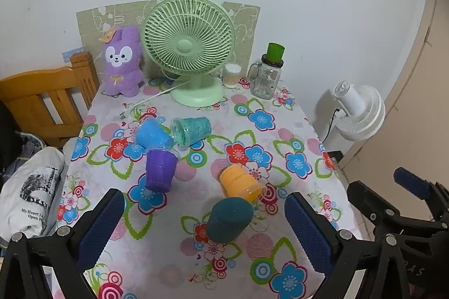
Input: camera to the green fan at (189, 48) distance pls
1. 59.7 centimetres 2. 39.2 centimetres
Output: 2
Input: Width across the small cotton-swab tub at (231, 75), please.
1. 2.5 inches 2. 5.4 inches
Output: 1
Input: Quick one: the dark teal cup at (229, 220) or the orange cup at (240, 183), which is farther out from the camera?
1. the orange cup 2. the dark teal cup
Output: 1
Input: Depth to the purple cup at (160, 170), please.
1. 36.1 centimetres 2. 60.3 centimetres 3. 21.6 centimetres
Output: 1
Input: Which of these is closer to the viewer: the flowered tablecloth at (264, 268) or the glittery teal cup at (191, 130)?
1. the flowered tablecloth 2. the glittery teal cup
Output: 1
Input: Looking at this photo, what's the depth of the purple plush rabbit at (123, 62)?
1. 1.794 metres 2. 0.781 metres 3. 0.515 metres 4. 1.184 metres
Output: 3
